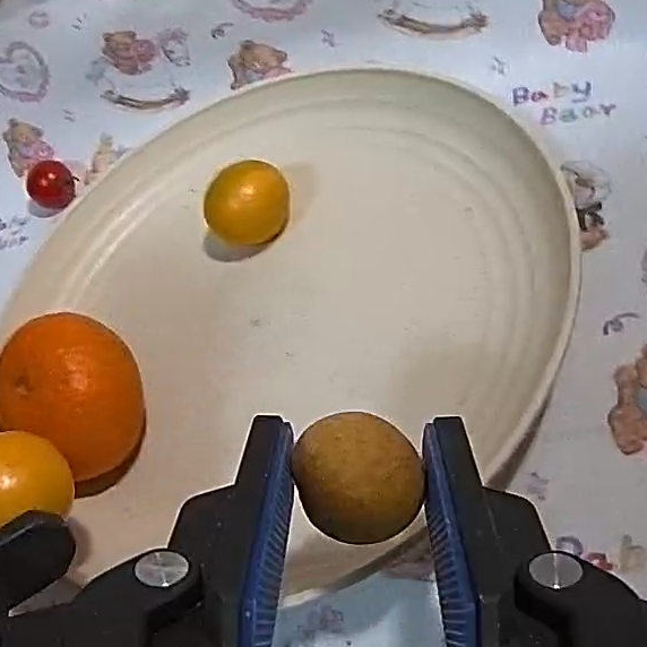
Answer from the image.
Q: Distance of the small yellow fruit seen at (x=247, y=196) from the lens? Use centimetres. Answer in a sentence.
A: From the viewpoint of this photo, the small yellow fruit seen at (x=247, y=196) is 22.4 cm away.
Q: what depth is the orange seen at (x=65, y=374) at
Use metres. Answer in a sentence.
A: The orange seen at (x=65, y=374) has a depth from the camera of 0.178 m.
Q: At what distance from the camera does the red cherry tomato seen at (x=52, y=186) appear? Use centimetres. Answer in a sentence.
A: The red cherry tomato seen at (x=52, y=186) has a depth from the camera of 30.3 cm.
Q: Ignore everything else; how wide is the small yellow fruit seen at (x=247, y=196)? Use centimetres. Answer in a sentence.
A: To grasp the small yellow fruit seen at (x=247, y=196), the gripper must open about 2.8 cm.
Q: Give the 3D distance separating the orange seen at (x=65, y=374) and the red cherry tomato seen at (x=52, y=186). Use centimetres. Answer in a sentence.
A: The distance separating the orange seen at (x=65, y=374) and the red cherry tomato seen at (x=52, y=186) is roughly 15.4 cm.
